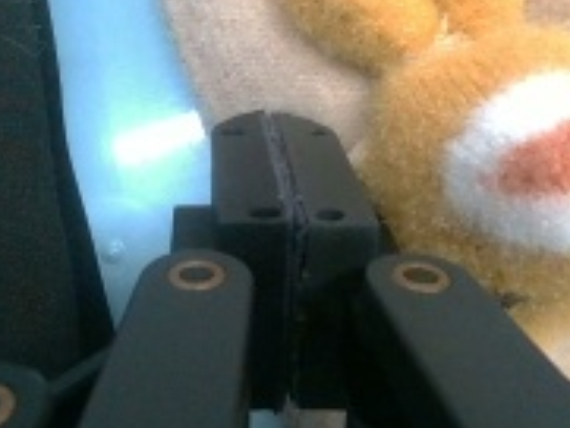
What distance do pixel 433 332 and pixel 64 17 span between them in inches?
3.76

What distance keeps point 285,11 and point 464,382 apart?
2.79 inches

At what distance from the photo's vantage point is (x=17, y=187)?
10.0cm

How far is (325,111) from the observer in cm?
11.0

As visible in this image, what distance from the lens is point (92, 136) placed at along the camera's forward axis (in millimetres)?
127

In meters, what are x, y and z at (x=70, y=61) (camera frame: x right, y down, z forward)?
(-0.041, -0.029, 0.127)

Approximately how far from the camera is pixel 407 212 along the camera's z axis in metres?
0.101

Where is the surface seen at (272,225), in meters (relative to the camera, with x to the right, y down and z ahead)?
(-0.002, 0.001, 0.082)

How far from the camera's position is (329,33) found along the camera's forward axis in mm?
107

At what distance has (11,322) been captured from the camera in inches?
3.86

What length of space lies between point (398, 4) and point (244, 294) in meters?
0.056

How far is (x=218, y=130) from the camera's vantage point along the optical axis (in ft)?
0.345

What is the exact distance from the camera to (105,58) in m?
0.128

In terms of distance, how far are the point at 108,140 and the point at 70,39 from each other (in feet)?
0.069

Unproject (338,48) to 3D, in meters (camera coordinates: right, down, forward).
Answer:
(0.008, -0.026, 0.108)

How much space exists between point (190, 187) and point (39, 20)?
41 mm

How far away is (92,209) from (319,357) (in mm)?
59

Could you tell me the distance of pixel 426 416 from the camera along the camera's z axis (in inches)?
2.45

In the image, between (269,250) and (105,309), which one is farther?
(105,309)
